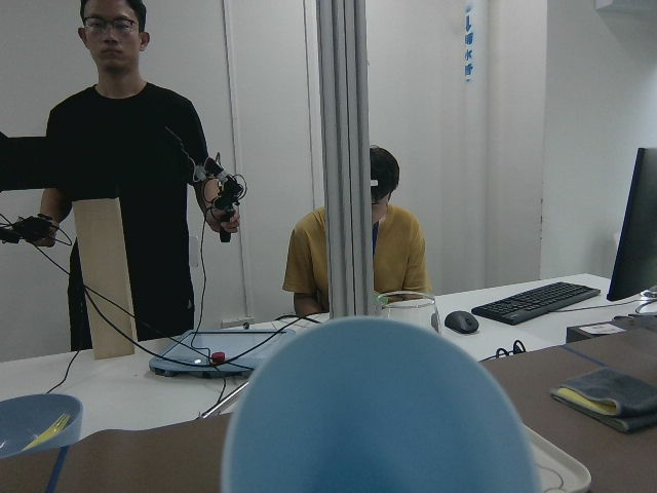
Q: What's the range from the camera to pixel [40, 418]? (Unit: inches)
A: 29.8 in
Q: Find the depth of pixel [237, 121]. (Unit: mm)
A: 2347 mm
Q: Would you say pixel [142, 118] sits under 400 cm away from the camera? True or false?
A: true
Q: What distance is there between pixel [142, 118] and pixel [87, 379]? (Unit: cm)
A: 79.8 cm
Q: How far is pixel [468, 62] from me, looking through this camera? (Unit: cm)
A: 249.9 cm
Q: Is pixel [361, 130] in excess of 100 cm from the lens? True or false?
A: false
